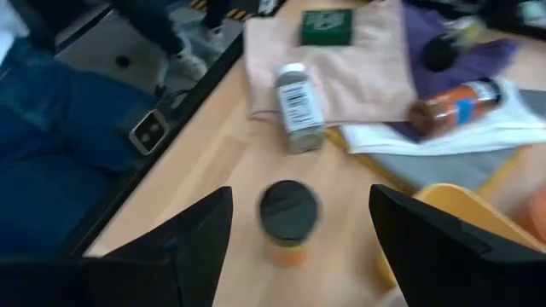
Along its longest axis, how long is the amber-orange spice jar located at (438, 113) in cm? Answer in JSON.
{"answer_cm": 10.9}
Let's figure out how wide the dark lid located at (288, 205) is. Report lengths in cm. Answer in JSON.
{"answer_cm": 4.0}
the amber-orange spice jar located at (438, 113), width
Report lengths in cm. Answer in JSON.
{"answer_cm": 4.3}
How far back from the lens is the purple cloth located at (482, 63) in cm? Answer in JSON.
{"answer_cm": 38.0}
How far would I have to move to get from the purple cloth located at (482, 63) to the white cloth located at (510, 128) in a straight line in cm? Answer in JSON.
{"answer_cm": 11.2}
